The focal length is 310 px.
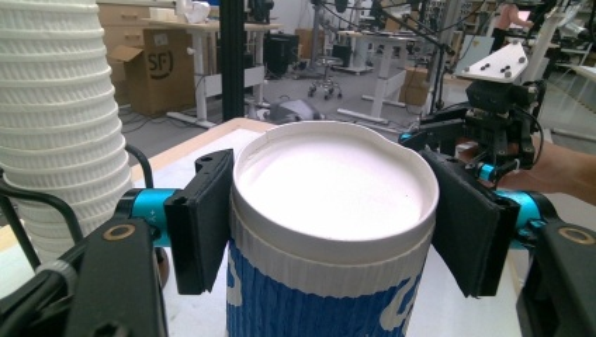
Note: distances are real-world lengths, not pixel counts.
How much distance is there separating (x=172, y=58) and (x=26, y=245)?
8.061 feet

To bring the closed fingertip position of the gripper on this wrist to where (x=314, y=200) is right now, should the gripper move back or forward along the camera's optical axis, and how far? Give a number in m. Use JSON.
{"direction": "back", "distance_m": 0.029}

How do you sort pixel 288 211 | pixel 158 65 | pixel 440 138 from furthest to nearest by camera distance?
pixel 158 65 → pixel 440 138 → pixel 288 211

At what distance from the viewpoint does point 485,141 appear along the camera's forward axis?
321 millimetres

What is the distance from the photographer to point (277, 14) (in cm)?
426.8

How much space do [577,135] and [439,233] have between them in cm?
384.9

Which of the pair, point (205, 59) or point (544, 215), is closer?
point (544, 215)

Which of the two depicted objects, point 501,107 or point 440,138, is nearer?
point 501,107

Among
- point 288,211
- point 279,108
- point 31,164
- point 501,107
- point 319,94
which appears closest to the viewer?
point 288,211

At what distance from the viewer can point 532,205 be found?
0.08 metres

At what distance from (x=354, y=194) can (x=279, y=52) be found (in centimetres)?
412.2

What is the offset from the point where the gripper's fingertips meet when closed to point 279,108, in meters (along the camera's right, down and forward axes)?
(-0.144, -0.421, 2.010)

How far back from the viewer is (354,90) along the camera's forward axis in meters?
3.73

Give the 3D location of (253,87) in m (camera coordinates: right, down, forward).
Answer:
(-0.419, -0.758, 2.869)

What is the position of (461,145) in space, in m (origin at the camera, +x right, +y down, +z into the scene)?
(0.193, -0.027, 0.359)

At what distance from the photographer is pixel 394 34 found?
145.3 cm

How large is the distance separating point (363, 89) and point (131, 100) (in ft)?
8.63

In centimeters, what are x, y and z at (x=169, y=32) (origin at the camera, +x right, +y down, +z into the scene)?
(-97.4, -102.3, 229.2)

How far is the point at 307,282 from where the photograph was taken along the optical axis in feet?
0.23

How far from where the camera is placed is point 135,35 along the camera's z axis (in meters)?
2.55

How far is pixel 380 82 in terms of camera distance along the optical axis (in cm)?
260.4

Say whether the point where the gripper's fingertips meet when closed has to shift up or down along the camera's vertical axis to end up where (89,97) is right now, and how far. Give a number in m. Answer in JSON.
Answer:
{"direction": "up", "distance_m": 0.054}

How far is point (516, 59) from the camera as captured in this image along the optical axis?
30.8 centimetres

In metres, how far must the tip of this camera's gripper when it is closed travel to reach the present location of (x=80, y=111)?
0.18

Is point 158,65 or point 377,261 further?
point 158,65

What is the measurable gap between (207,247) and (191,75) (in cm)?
277.1

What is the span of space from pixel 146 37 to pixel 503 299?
2.52 m
